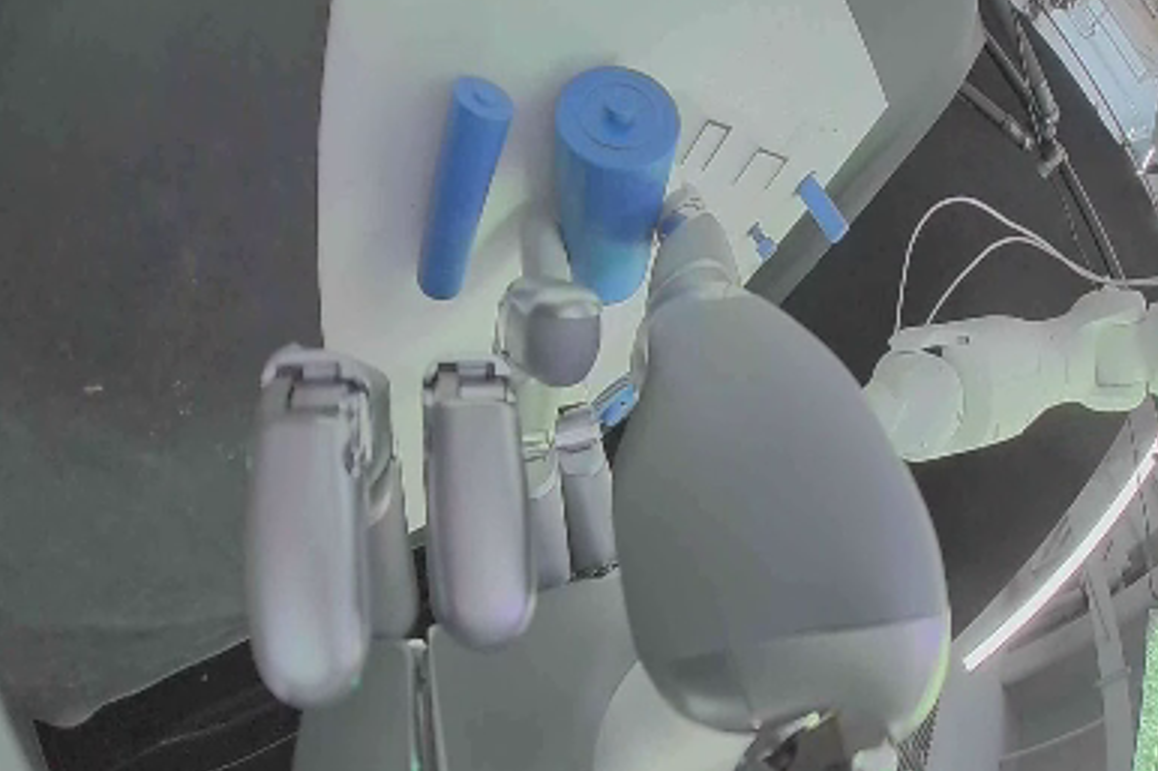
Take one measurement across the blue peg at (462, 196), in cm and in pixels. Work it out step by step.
Physical span ≈ 5.1 cm
Endpoints: (442, 297), (486, 82)
Apparent span = sqrt((486 - 442)^2 + (297 - 82)^2) = 219 px
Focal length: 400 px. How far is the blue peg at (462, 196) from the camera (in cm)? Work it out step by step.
Distance = focal length * physical span / apparent span = 400 * 5.1 / 219 = 9.3 cm
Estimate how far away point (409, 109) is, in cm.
7.7
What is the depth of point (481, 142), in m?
0.081
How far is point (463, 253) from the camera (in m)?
0.103
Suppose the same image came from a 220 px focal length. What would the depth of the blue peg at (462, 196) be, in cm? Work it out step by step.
Distance = focal length * physical span / apparent span = 220 * 5.1 / 219 = 5.1 cm
